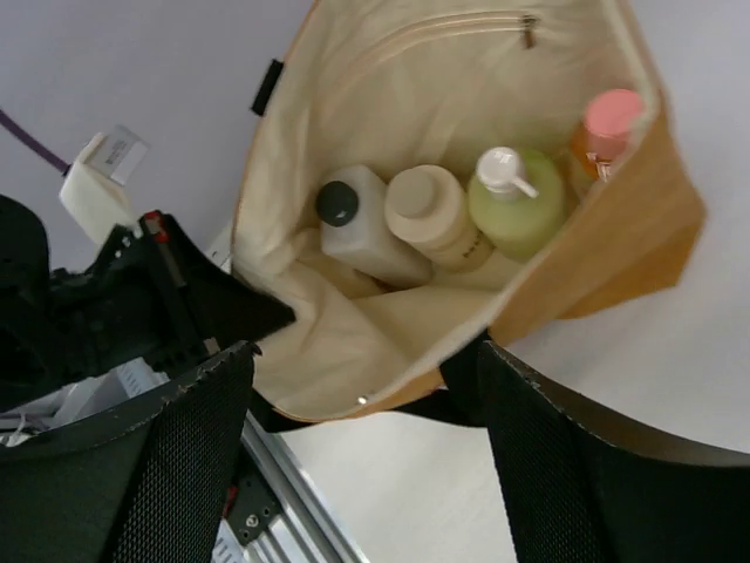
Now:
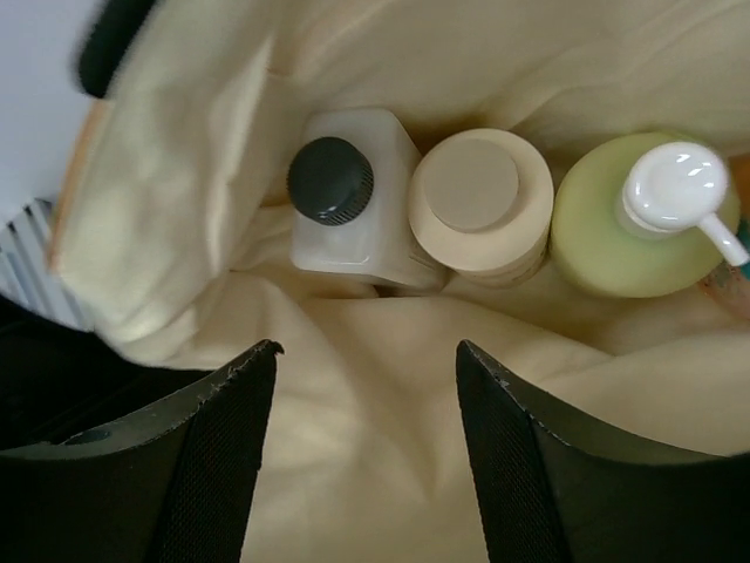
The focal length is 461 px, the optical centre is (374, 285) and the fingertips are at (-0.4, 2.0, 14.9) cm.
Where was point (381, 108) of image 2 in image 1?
[359, 164]
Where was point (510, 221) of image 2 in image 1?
[436, 207]
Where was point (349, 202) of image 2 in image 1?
[347, 210]
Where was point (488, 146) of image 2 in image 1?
[416, 171]
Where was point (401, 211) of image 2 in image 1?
[381, 219]
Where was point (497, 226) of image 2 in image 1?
[430, 211]
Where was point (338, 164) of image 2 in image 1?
[338, 192]
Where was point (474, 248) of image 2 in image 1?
[421, 227]
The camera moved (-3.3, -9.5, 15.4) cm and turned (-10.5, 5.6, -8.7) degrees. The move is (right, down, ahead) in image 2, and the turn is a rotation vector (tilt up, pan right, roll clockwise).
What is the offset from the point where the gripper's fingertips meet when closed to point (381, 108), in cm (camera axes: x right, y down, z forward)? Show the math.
In image 1: (359, 164)
Lens distortion: small
Corrected for the turn = (359, 164) rotated by (10.5, -5.6, 8.7) degrees = (338, 63)
Disparity in y = 63 - 108 = -45 px
Pixels from centre = 63 - 285 = -222 px
Depth = (focal length * move down - pixels from centre * move ahead) / disparity = (461 * (-9.5) - (-222) * 15.4) / (-45) = (-4379.5 - (-3418.8)) / (-45) = -960.7 / (-45) = 21.3 cm
Right of the camera = (x - centre x) * depth / focal length = (381 - 374) * 21.3 / 461 = 0.3 cm
Down from the camera = (y - centre y) * depth / focal length = (108 - 285) * 21.3 / 461 = -8.2 cm
From the fingertips = (right, down, depth) - fingertips = (0.3, -8.2, 21.3) - (-0.4, 2.0, 14.9) = (0.7, -10.2, 6.4) cm
Between the fingers? no
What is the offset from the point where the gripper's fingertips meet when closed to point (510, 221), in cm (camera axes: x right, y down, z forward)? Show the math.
In image 1: (436, 207)
Lens distortion: small
Corrected for the turn = (436, 207) rotated by (10.5, -5.6, 8.7) degrees = (411, 125)
Disparity in x = 411 - 510 = -99 px
Pixels from centre = 411 - 374 = 37 px
Depth = (focal length * move right - pixels from centre * move ahead) / disparity = (461 * (-3.3) - 37 * 15.4) / (-99) = (-1521.3 - 569.8) / (-99) = -2091.1 / (-99) = 21.1 cm
Right of the camera = (x - centre x) * depth / focal length = (510 - 374) * 21.1 / 461 = 6.2 cm
Down from the camera = (y - centre y) * depth / focal length = (221 - 285) * 21.1 / 461 = -2.9 cm
From the fingertips = (right, down, depth) - fingertips = (6.2, -2.9, 21.1) - (-0.4, 2.0, 14.9) = (6.6, -4.9, 6.2) cm
Between the fingers? no
